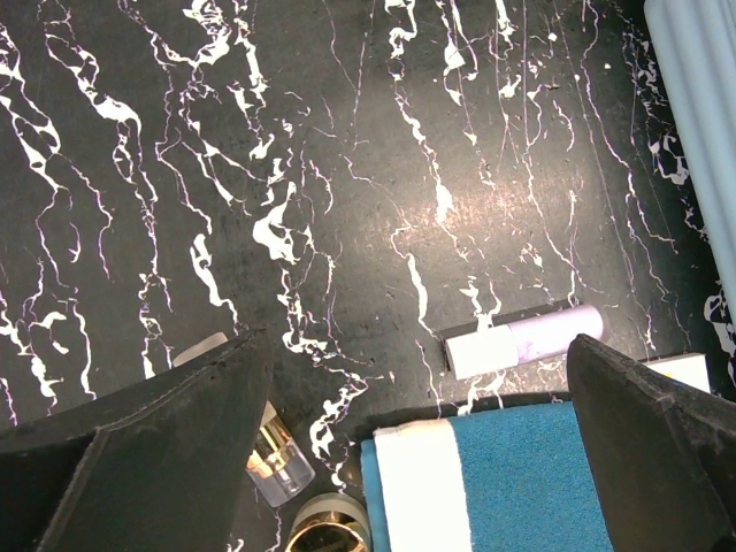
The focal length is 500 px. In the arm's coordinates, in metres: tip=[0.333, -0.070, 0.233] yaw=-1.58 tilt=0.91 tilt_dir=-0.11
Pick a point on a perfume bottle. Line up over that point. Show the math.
Perfume bottle: pixel (281, 470)
Going straight down, the gripper lands at: (383, 312)
Error right in the picture ≈ -0.067 m
Error up in the picture ≈ -0.101 m
Picture right, in the arm's axes = (cos(yaw), sin(yaw)) = (cos(-1.58), sin(-1.58)) = (-0.009, -1.000)
Picture up, in the arm's axes = (-sin(yaw), cos(yaw)) = (1.000, -0.009)
Move = error right × picture right + error up × picture up = -0.067 × (-0.009, -1.000) + (-0.101) × (1.000, -0.009) = (-0.100, 0.068) m
Target = tip + move = (0.333, -0.070) + (-0.100, 0.068) = (0.233, -0.002) m
Distance to move = √((-0.100)² + 0.068²) = 0.121 m
Already lined up (within 0.02 m)? 0.121 ≥ 0.02, so no
